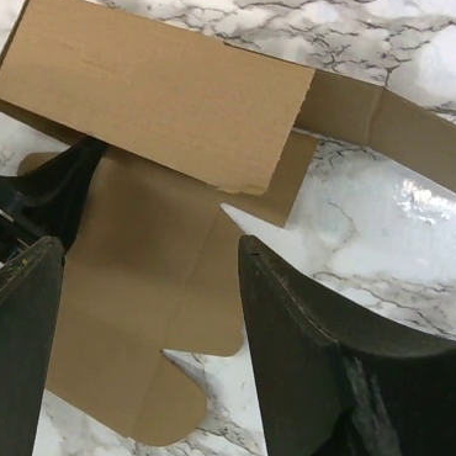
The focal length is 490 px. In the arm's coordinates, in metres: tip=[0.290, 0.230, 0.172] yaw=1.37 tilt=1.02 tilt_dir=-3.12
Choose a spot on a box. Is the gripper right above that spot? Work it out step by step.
Box: at (196, 112)
Spot straight below the gripper: (247, 241)
Offset right in the picture ≈ 0.001 m
Offset up in the picture ≈ 0.053 m
Picture right, in the arm's axes = (cos(yaw), sin(yaw)) = (cos(1.37), sin(1.37)) = (0.199, 0.980)
Picture up, in the arm's axes = (-sin(yaw), cos(yaw)) = (-0.980, 0.199)
Move = offset right × picture right + offset up × picture up = 0.001 × (0.199, 0.980) + 0.053 × (-0.980, 0.199) = (-0.052, 0.012) m
Target = tip + move = (0.290, 0.230) + (-0.052, 0.012) = (0.238, 0.242) m
Length of the move = √((-0.052)² + 0.012²) = 0.053 m
Lined up (within 0.02 m)? 0.053 ≥ 0.02, so no
